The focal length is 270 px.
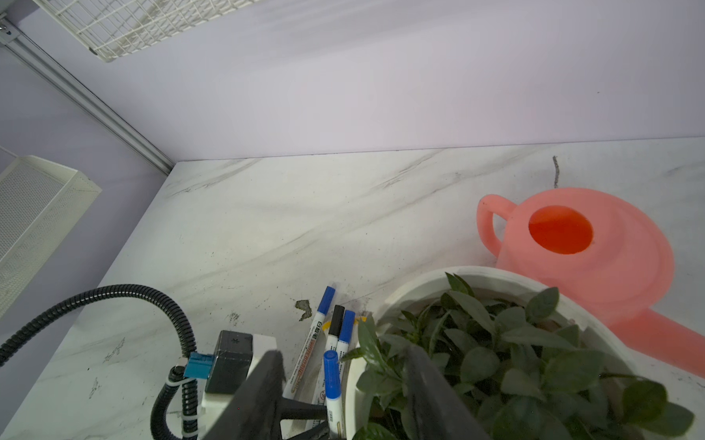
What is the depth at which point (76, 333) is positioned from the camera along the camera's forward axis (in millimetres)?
511

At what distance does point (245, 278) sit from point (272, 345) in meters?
0.257

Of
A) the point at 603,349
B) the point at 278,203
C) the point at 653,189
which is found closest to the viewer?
the point at 603,349

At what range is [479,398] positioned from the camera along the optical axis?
13.3cm

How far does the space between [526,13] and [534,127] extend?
0.145m

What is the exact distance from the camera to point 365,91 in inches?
14.90

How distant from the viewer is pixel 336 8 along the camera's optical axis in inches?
11.62

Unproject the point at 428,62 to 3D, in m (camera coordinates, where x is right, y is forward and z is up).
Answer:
(0.091, 0.322, 0.181)

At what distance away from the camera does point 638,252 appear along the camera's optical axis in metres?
0.189

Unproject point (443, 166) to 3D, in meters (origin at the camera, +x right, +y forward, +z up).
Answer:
(0.139, 0.412, 0.077)

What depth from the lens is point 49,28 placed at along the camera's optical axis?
42.6 centimetres

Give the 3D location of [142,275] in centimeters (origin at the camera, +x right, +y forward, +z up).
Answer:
(-43.1, 52.6, -10.7)

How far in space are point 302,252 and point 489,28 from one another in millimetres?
357

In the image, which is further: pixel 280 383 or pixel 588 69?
pixel 588 69

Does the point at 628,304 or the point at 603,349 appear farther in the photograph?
the point at 628,304

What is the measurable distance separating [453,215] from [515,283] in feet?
0.646

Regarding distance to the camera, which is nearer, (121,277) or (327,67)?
(327,67)

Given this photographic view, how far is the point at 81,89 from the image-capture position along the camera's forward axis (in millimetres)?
529

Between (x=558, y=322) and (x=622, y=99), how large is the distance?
289mm

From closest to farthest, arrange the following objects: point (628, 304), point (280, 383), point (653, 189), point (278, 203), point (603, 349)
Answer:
point (280, 383), point (603, 349), point (628, 304), point (653, 189), point (278, 203)

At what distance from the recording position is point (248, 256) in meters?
0.458

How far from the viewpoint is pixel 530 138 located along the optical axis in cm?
37.7

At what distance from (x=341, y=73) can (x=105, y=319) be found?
0.614 m
